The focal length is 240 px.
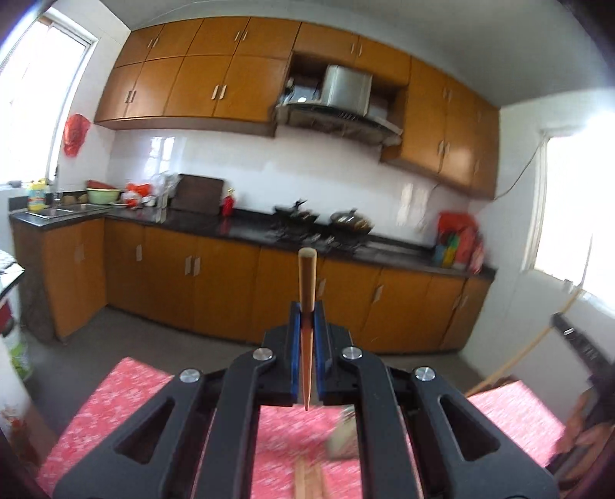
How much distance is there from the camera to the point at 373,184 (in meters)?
1.885

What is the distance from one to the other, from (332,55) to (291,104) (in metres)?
0.569

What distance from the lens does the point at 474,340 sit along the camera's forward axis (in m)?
1.644

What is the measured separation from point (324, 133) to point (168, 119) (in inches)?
48.56

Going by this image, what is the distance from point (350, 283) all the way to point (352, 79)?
1.459 meters

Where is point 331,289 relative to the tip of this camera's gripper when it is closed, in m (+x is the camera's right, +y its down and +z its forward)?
(0.155, 0.205, 1.307)

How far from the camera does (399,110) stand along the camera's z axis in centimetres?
150.3

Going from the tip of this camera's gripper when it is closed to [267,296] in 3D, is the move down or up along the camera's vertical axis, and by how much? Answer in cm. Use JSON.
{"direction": "down", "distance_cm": 24.1}

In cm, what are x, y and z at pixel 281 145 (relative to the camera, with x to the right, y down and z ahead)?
(-20.1, -84.0, 174.5)

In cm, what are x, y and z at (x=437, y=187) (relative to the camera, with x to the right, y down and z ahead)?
(125.0, -60.6, 194.8)

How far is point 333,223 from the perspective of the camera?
5.298 ft

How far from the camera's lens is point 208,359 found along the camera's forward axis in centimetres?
126.1

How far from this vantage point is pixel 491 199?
1676 mm

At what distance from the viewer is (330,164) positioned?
1816 millimetres

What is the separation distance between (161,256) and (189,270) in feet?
0.704

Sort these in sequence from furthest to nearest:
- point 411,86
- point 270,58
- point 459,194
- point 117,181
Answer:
1. point 459,194
2. point 117,181
3. point 411,86
4. point 270,58

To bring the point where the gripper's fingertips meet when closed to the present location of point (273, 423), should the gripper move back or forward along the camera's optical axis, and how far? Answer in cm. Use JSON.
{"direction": "forward", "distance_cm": 23.3}

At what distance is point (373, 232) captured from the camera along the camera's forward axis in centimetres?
197.6

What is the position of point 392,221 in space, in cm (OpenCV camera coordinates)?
(75.0, -25.9, 197.3)

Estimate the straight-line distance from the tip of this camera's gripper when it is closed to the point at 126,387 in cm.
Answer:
47.5

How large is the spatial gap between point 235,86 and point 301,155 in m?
0.765

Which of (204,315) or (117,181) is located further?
(117,181)

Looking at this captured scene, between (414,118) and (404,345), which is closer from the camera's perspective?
(414,118)

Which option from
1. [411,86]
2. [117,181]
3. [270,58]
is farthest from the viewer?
[117,181]

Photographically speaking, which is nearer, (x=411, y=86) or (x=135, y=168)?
(x=411, y=86)

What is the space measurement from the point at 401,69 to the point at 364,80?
348mm

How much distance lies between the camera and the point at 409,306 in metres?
1.531
